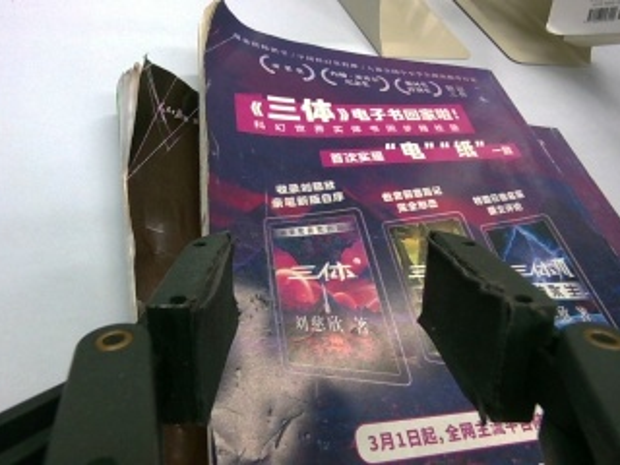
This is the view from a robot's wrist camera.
The spot at (553, 183) — depth?
a: 131.1 cm
b: 39.9 cm
c: 22.0 cm
d: 72.3 cm
c
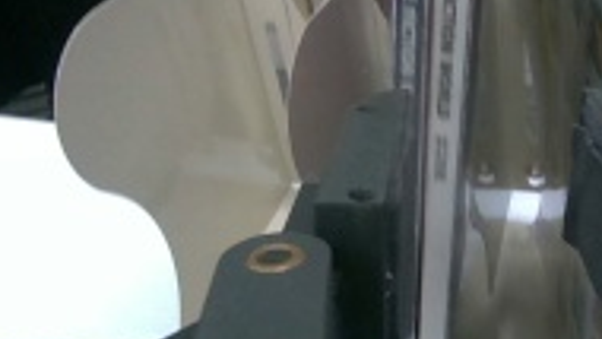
The spot at (4, 172) — depth?
a: 52.3 cm
b: 26.3 cm
a
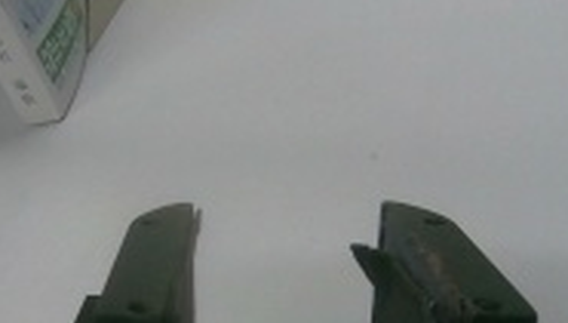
The spot at (234, 309) — depth?
a: 16.6 cm
b: 33.1 cm
c: 66.1 cm
a
